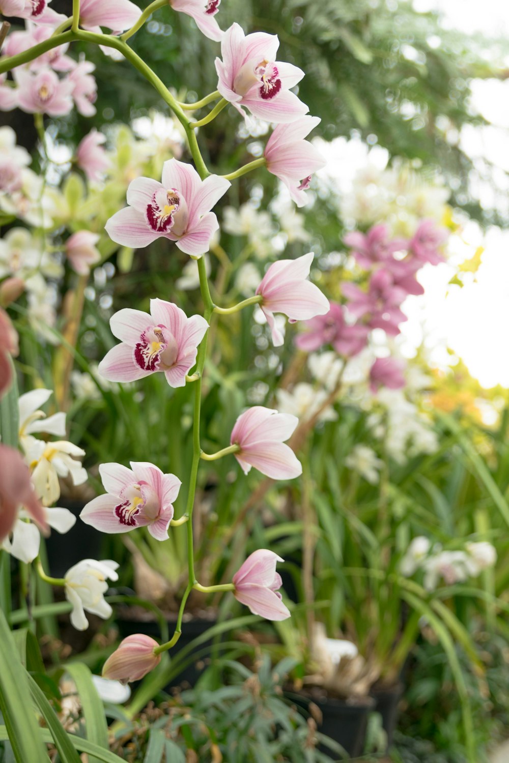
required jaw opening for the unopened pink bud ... 1.1 inches
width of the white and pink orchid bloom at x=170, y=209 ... 3.4 inches
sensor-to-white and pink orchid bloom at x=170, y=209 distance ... 25.2 inches
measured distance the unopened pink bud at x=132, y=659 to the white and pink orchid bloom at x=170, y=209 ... 12.1 inches
